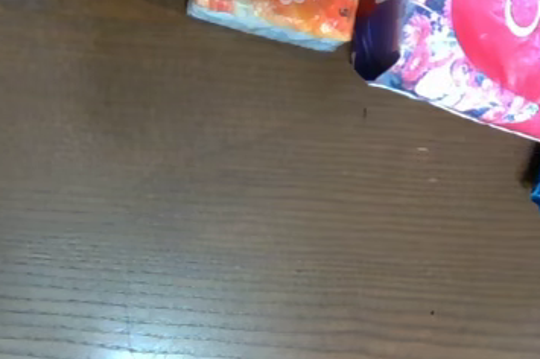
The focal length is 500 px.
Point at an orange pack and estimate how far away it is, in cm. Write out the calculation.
Position in the image: (291, 5)
Edge pixels: (189, 9), (355, 9)
Apparent size = 355 − 189 = 166 px
Real size ≈ 7.2 cm
Depth = focal length × real size ÷ apparent size = 500 × 7.2 ÷ 166 = 21.7 cm
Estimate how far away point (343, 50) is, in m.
0.246
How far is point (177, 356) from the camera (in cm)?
26.9
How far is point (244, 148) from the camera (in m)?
0.250
